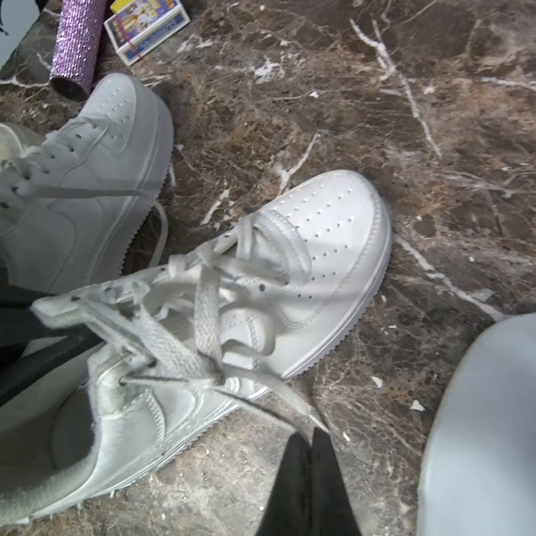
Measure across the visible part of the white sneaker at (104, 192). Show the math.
Real span ≈ 17.5 cm
Edges: (8, 273), (173, 135)
Apparent span = √((173 − 8)² + (273 − 135)²) = 215 px
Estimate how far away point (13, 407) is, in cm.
15.7
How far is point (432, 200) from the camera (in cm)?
23.1
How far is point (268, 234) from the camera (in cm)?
17.8
